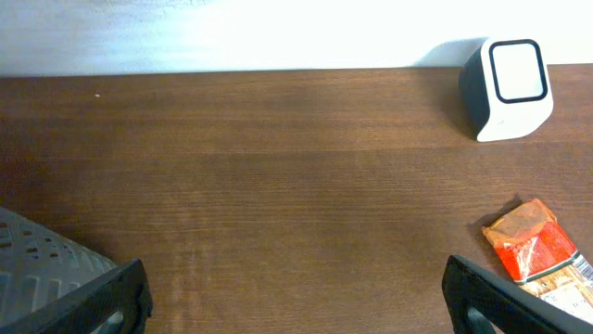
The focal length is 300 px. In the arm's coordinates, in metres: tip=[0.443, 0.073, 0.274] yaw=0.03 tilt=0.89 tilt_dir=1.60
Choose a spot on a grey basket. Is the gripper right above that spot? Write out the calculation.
Grey basket: at (48, 264)
Spot straight below the gripper: (293, 298)
Error right in the image ≈ -0.180 m
Error up in the image ≈ 0.015 m
Image right, in the arm's axes = (cos(yaw), sin(yaw)) = (cos(0.03), sin(0.03)) = (1.000, 0.030)
Image up, in the arm's axes = (-sin(yaw), cos(yaw)) = (-0.030, 1.000)
Move = error right × image right + error up × image up = -0.180 × (1.000, 0.030) + 0.015 × (-0.030, 1.000) = (-0.180, 0.010) m
Target = tip + move = (0.443, 0.073) + (-0.180, 0.010) = (0.263, 0.083) m
Distance to move = √((-0.180)² + 0.010²) = 0.180 m
Lined up (within 0.02 m)? 0.180 ≥ 0.02, so no
